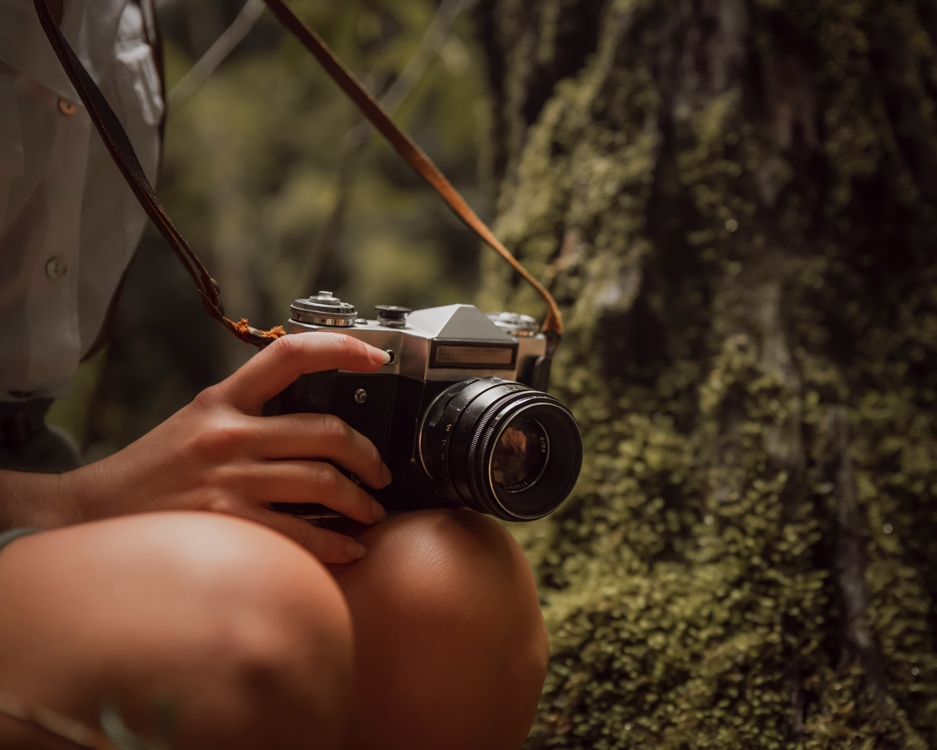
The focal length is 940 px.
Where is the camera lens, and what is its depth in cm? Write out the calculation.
Location: (500, 447)
Edges: (424, 421), (577, 475)
Span in pixels = sqrt((577 - 424)^2 + (475 - 421)^2) = 162 px
True span: about 7.1 cm
Distance = focal length * true span / span in pixels = 940 * 7.1 / 162 = 41.2 cm
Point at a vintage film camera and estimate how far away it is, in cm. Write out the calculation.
Location: (447, 407)
Edges: (287, 331), (579, 469)
Span in pixels = sqrt((579 - 287)^2 + (469 - 331)^2) = 323 px
True span: about 14.4 cm
Distance = focal length * true span / span in pixels = 940 * 14.4 / 323 = 41.9 cm
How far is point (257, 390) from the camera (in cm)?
38.2
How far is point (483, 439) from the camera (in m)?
0.387
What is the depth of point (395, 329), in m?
0.436
